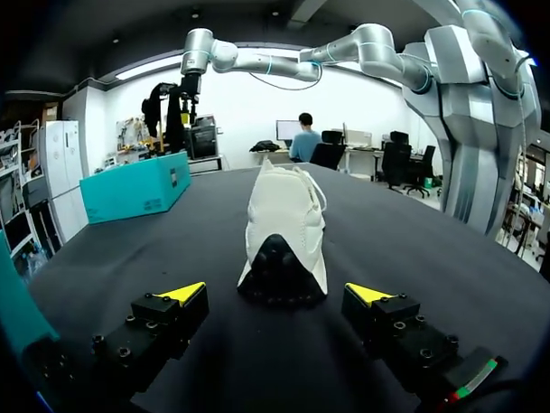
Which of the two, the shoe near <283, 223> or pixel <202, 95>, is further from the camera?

pixel <202, 95>

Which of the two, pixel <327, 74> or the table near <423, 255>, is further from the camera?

pixel <327, 74>

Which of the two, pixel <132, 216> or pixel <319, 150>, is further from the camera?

pixel <319, 150>

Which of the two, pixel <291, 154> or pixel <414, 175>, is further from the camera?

pixel <414, 175>

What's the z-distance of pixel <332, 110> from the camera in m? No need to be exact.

3.2

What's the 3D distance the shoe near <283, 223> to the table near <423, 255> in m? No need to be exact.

0.2

